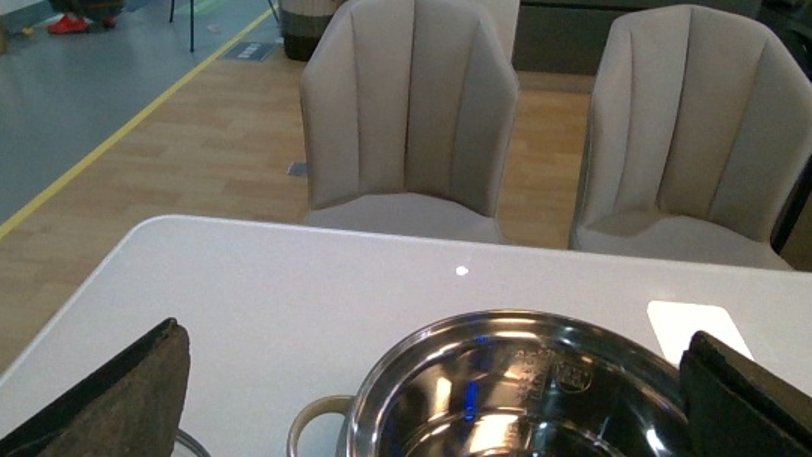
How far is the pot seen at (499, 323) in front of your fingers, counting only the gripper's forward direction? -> 26.0 centimeters.
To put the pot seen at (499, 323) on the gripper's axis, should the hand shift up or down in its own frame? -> Down.
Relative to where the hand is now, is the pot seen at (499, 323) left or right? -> Right.
